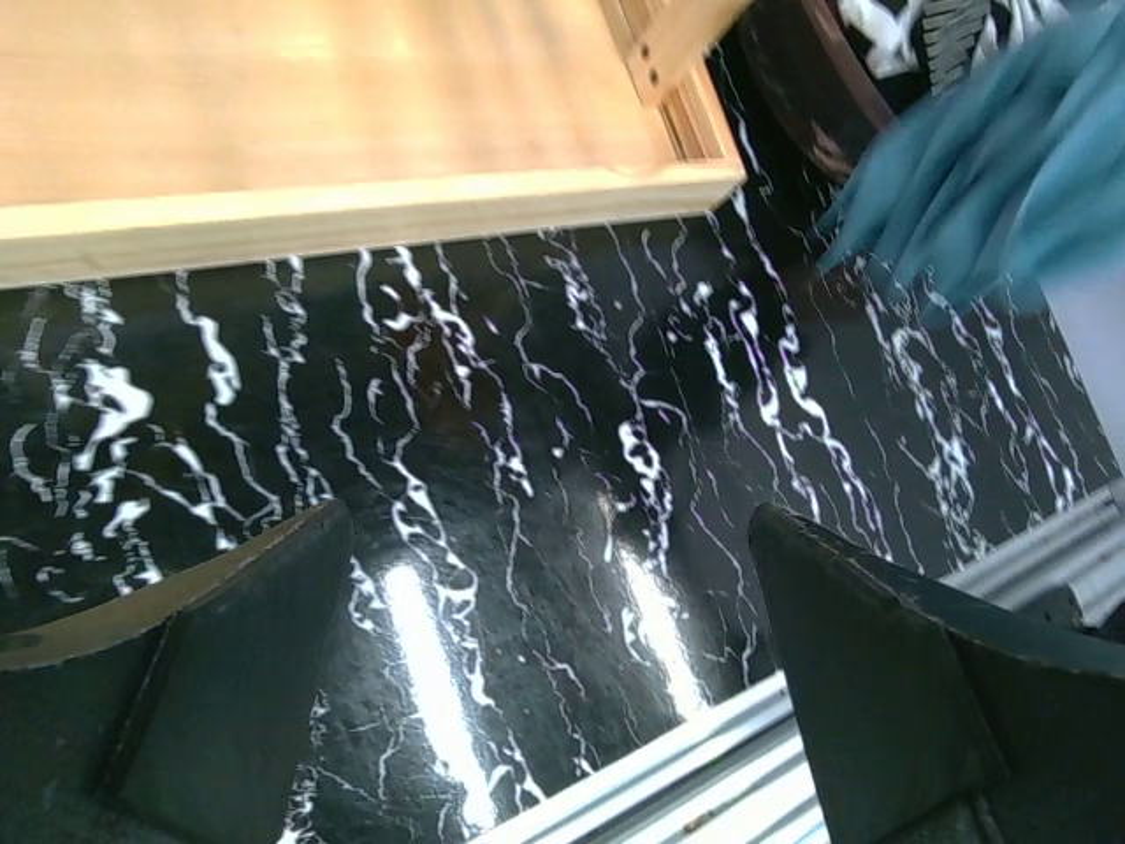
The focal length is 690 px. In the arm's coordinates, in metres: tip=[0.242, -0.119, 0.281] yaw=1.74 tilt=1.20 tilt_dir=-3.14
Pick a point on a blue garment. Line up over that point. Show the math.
Blue garment: at (1029, 224)
Where the gripper would land: (366, 589)
Gap right in the image ≈ 0.263 m
Gap up in the image ≈ 0.170 m
Image right, in the arm's axes = (cos(yaw), sin(yaw)) = (cos(1.74), sin(1.74)) = (-0.168, 0.986)
Image up, in the arm's axes = (-sin(yaw), cos(yaw)) = (-0.986, -0.168)
Move = gap right × image right + gap up × image up = 0.263 × (-0.168, 0.986) + 0.170 × (-0.986, -0.168) = (-0.212, 0.231) m
Target = tip + move = (0.242, -0.119) + (-0.212, 0.231) = (0.030, 0.112) m
Length of the move = √((-0.212)² + 0.231²) = 0.314 m
Lined up to begin with (within 0.02 m)? 0.314 ≥ 0.02, so no
